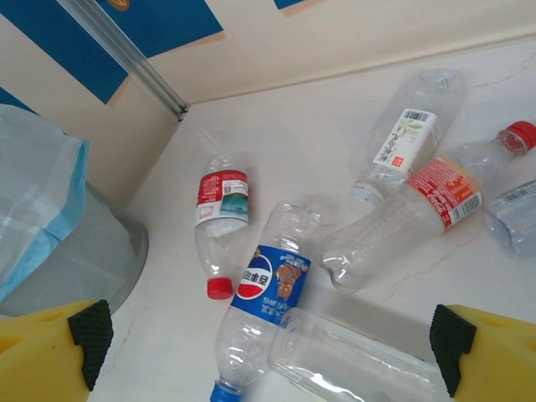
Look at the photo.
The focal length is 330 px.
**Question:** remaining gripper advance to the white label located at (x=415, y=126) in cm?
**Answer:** 29.5

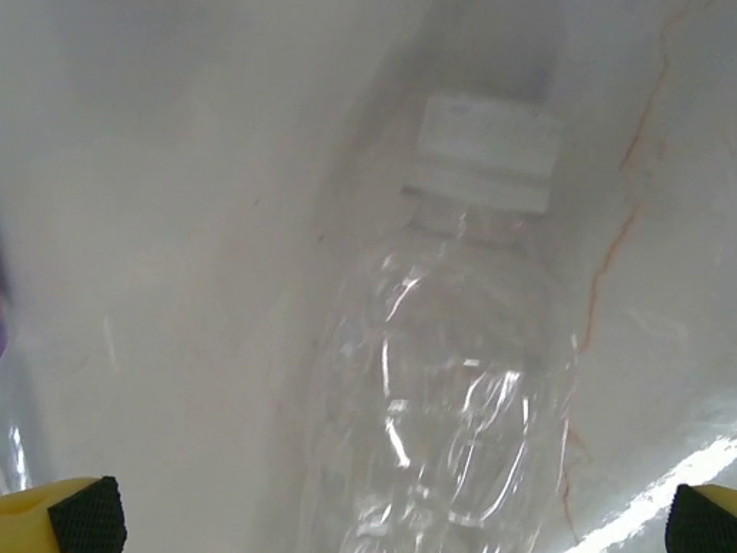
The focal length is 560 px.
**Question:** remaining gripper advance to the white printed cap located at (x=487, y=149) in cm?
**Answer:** 4.4

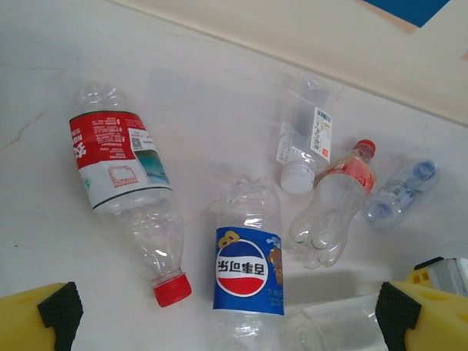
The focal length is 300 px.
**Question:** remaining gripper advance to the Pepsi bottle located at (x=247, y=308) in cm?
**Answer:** 12.2

